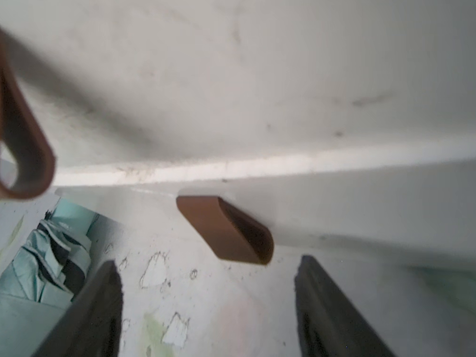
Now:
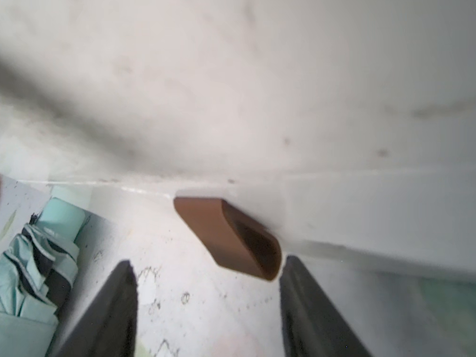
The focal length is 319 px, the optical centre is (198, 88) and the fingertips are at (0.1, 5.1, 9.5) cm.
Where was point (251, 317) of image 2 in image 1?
[252, 283]
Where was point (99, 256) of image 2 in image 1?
[110, 248]
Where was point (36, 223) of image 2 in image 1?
[51, 218]
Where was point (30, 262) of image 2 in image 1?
[48, 252]
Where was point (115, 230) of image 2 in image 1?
[124, 224]
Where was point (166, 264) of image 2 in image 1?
[174, 249]
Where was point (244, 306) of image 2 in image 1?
[247, 274]
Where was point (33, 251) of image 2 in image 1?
[51, 243]
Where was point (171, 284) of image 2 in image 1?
[179, 264]
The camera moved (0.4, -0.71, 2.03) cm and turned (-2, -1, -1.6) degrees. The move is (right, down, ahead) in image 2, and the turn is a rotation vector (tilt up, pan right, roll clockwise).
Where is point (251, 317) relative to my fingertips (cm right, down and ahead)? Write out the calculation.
Match in image 1: (252, 283)
Lens distortion: small
Without the rotation = (252, 283) rotated by (2, 1, 1.6) degrees = (251, 270)
Disparity in y = 270 - 317 = -47 px
Pixels from centre = 270 - 88 = 182 px
Depth = (focal length * move down - pixels from centre * move ahead) / disparity = (319 * (-0.71) - 182 * 2.03) / (-47) = (-226.49 - 369.46) / (-47) = -595.95 / (-47) = 12.7 cm
Right of the camera ≈ 2.1 cm
Down from the camera ≈ 8.5 cm
Offset = (right, down, depth) - fingertips = (2.1, 8.5, 12.7) - (0.1, 5.1, 9.5) = (2.0, 3.4, 3.2) cm
Between the fingers? no
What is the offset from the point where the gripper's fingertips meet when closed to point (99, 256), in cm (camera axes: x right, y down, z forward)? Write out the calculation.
Match in image 1: (110, 248)
Lens distortion: small
Without the rotation = (110, 248) rotated by (2, 1, 1.6) degrees = (113, 231)
Disparity in y = 231 - 256 = -25 px
Pixels from centre = 231 - 88 = 143 px
Depth = (focal length * move down - pixels from centre * move ahead) / disparity = (319 * (-0.71) - 143 * 2.03) / (-25) = (-226.49 - 290.29) / (-25) = -516.78 / (-25) = 20.7 cm
Right of the camera ≈ -6.4 cm
Down from the camera ≈ 10.1 cm
Offset = (right, down, depth) - fingertips = (-6.4, 10.1, 20.7) - (0.1, 5.1, 9.5) = (-6.5, 5.0, 11.2) cm
Between the fingers? no
